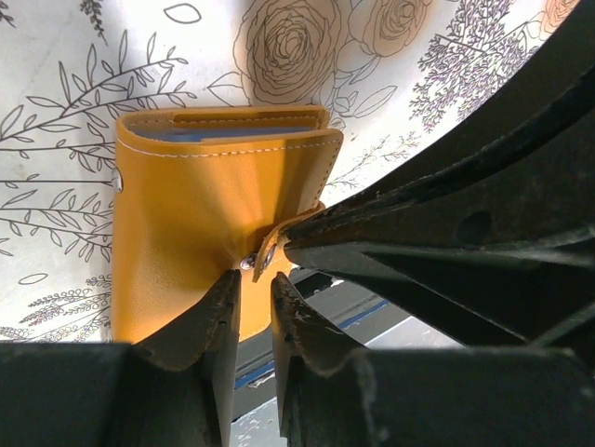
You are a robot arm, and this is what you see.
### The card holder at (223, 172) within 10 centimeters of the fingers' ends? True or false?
true

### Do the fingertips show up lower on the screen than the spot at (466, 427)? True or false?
false

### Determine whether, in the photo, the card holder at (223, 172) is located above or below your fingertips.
above

